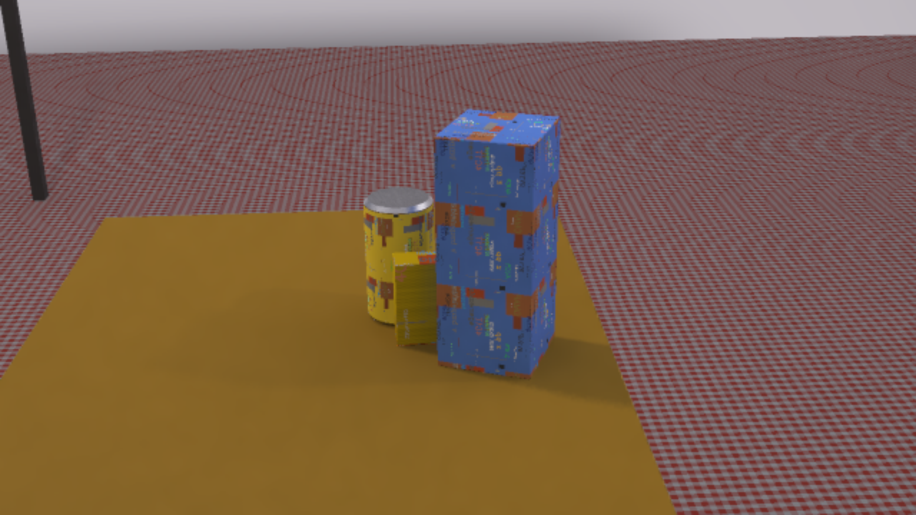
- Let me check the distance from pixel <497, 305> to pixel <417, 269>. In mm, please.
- 92 millimetres
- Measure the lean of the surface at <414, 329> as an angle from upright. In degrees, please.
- 0°
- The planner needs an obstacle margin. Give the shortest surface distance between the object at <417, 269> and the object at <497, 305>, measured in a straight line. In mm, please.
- 5 millimetres
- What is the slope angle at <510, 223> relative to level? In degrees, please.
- 90°
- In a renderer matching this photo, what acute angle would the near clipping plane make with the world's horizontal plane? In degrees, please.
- 67°
